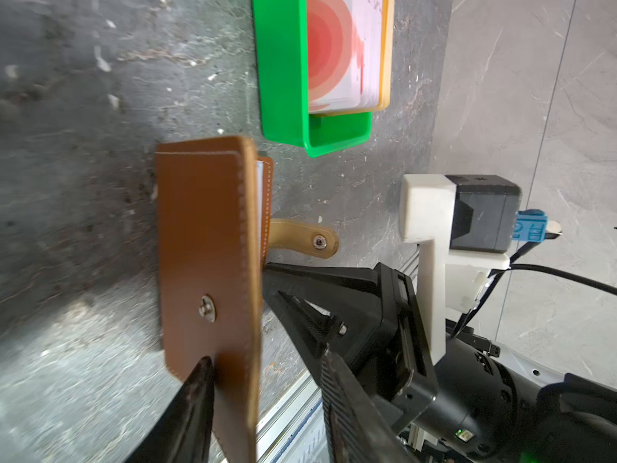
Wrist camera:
Prompt: how much to nudge the hand left or right for the green tray at pixel x=283, y=49
Measure in inches.
Response: It's 0.3 in to the right.

Prompt: Am I supposed to move up or down in my camera frame to point at the green tray at pixel x=283, y=49?
Response: Up, in the camera frame.

Prompt: Determine the axial distance between the fingertips and the green tray at pixel x=283, y=49. Measure in inches.
Response: The green tray at pixel x=283, y=49: 4.0 in.

